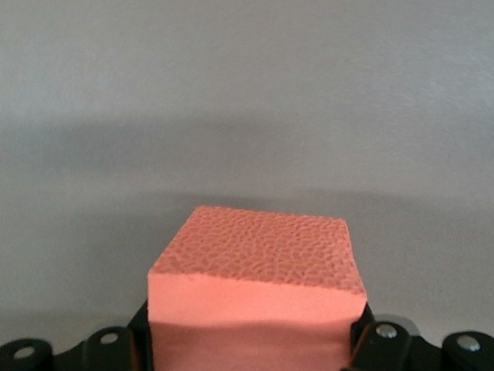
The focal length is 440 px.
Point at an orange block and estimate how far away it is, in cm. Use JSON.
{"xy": [256, 293], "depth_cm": 11.3}
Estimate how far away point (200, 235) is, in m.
0.141
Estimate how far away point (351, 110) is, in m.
0.242
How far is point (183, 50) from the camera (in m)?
0.245
